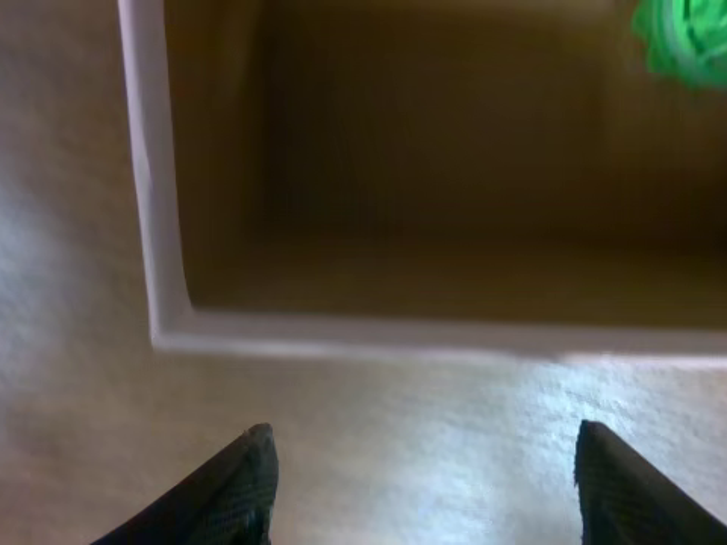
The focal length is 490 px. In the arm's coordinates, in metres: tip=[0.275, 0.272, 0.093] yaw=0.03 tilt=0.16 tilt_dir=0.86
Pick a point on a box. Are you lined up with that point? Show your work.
Box: pixel (436, 186)
Where the gripper would land: (386, 279)
Offset right in the image ≈ 0.019 m
Offset up in the image ≈ 0.036 m
Image right, in the arm's axes = (cos(yaw), sin(yaw)) = (cos(0.03), sin(0.03)) = (1.000, 0.030)
Image up, in the arm's axes = (-sin(yaw), cos(yaw)) = (-0.030, 1.000)
Move = offset right × image right + offset up × image up = 0.019 × (1.000, 0.030) + 0.036 × (-0.030, 1.000) = (0.018, 0.037) m
Target = tip + move = (0.275, 0.272) + (0.018, 0.037) = (0.293, 0.309) m
Length of the move = √(0.018² + 0.037²) = 0.041 m
Lined up (within 0.02 m)? 0.041 ≥ 0.02, so no
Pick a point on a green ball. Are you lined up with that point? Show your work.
Green ball: pixel (723, 43)
Where the gripper would land: (386, 279)
Offset right in the image ≈ 0.111 m
Offset up in the image ≈ 0.085 m
Image right, in the arm's axes = (cos(yaw), sin(yaw)) = (cos(0.03), sin(0.03)) = (1.000, 0.030)
Image up, in the arm's axes = (-sin(yaw), cos(yaw)) = (-0.030, 1.000)
Move = offset right × image right + offset up × image up = 0.111 × (1.000, 0.030) + 0.085 × (-0.030, 1.000) = (0.108, 0.088) m
Target = tip + move = (0.275, 0.272) + (0.108, 0.088) = (0.383, 0.360) m
Length of the move = √(0.108² + 0.088²) = 0.139 m
Lined up (within 0.02 m)? 0.139 ≥ 0.02, so no
